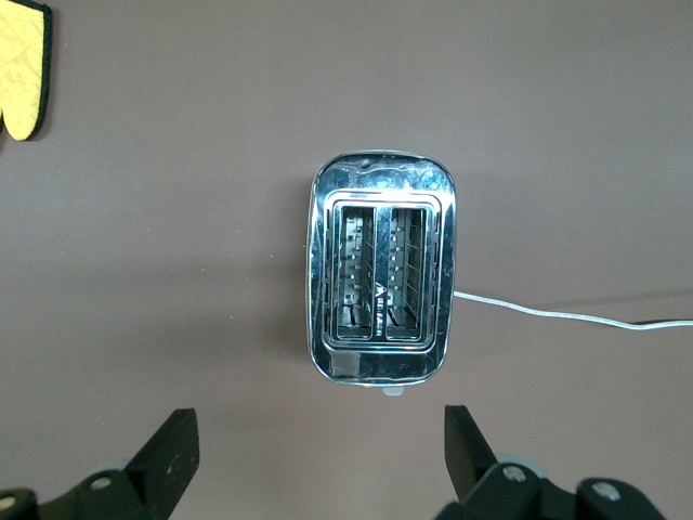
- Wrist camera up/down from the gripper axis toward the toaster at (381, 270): Up
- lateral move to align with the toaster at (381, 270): 0.047m to the right
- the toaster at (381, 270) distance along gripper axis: 0.278m
